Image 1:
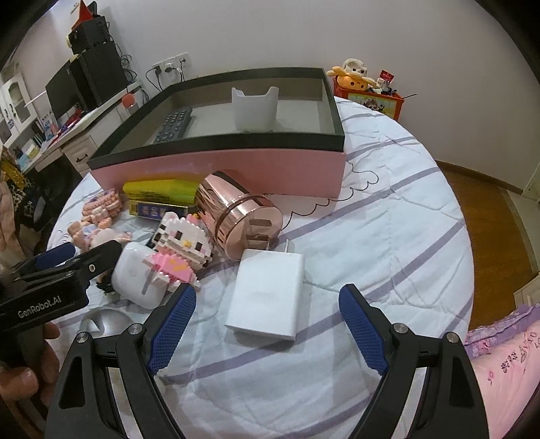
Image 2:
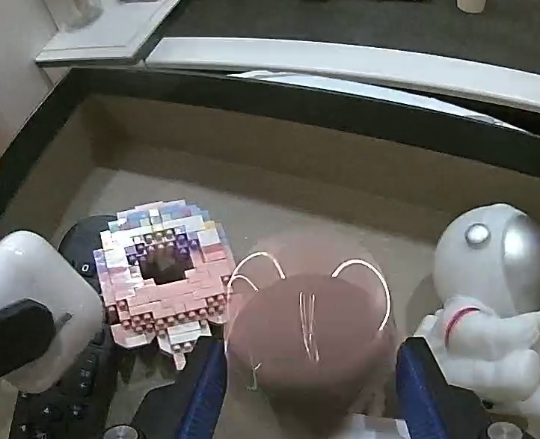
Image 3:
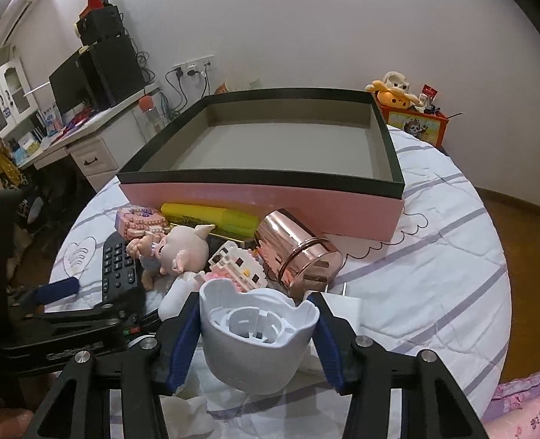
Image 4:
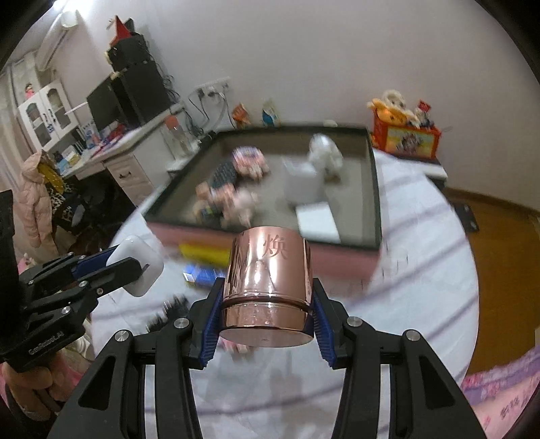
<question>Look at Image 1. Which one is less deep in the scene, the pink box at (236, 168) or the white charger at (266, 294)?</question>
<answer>The white charger is nearer.</answer>
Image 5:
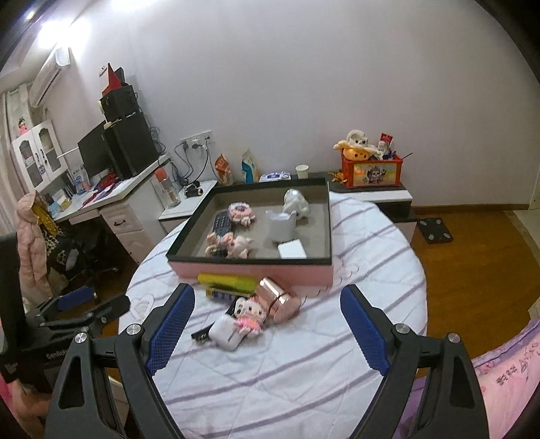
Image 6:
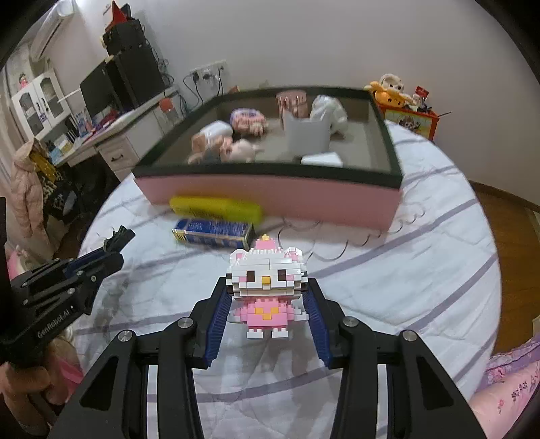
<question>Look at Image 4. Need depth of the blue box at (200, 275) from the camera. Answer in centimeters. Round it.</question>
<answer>The depth is 22 cm.</answer>
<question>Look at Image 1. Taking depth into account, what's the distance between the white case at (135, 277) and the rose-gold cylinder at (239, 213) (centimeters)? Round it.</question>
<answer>9 cm or so.</answer>
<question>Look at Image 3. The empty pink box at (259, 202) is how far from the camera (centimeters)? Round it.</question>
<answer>Around 19 cm.</answer>
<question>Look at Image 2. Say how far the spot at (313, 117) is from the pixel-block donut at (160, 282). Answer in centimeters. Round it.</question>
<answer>It comes to 8 cm.</answer>
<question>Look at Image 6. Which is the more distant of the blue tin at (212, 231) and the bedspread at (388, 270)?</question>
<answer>Probably the blue tin.</answer>
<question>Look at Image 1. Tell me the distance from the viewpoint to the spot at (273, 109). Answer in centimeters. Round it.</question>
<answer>Estimated at 20 cm.</answer>
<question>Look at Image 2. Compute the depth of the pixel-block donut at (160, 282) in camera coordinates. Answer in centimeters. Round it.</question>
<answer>Maybe 16 cm.</answer>
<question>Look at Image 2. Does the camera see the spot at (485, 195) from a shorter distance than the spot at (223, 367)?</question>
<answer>no</answer>
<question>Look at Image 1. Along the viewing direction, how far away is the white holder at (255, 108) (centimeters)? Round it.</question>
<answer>Estimated at 20 cm.</answer>
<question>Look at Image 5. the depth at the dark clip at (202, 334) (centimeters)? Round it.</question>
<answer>Its depth is about 26 cm.</answer>
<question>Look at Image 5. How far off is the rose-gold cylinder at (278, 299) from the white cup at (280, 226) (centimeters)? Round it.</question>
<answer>Looks like 14 cm.</answer>
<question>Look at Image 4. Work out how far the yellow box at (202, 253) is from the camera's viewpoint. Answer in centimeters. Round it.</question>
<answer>Somewhere near 23 cm.</answer>
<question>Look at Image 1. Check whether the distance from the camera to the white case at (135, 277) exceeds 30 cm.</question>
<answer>no</answer>
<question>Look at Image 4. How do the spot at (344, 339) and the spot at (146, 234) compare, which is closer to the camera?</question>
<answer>The spot at (344, 339).</answer>
